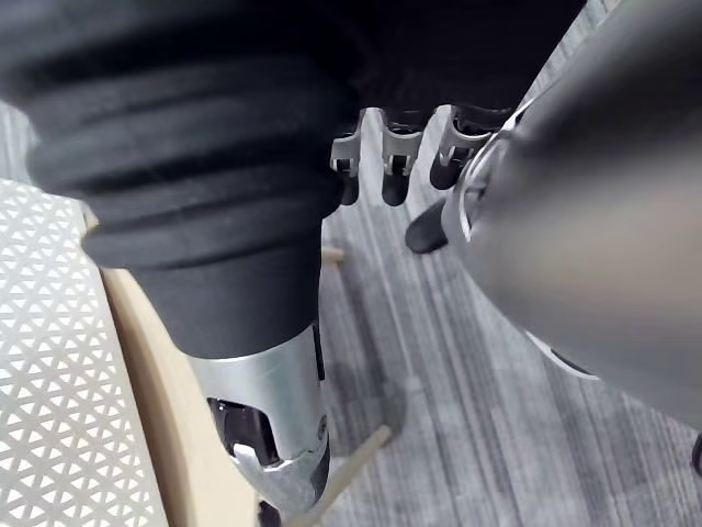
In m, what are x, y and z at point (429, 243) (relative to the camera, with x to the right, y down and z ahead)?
(0.156, -0.058, 0.590)

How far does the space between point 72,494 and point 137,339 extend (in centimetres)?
9.3

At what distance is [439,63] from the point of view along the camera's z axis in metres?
0.068

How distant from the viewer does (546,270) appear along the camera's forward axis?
0.388 feet

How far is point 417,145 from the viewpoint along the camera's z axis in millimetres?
157

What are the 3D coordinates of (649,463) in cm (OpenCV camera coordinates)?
(46.3, 28.3, 48.9)

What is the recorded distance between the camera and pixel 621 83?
0.075 meters

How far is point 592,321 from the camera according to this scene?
0.351 ft

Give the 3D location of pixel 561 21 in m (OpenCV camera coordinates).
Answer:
(0.043, -0.049, 0.064)

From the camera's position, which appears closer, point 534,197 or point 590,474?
point 534,197

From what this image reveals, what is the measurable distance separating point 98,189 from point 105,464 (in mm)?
222

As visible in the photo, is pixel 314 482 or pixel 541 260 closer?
pixel 314 482

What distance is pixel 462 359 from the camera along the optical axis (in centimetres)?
59.0

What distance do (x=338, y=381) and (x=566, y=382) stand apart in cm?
40.0

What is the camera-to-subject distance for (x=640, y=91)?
70 mm

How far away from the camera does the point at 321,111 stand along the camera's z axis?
0.175ft

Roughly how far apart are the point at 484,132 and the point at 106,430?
0.262 metres

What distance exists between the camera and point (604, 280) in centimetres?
9.9

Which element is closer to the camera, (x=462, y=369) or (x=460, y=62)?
(x=460, y=62)

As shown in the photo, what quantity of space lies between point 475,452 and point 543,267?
58.4 cm

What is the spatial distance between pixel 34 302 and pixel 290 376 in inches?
8.30

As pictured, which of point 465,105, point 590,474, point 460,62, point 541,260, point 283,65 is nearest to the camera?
point 283,65

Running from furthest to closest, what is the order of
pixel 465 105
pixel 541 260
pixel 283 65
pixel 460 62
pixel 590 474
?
pixel 590 474 > pixel 541 260 > pixel 465 105 > pixel 460 62 > pixel 283 65
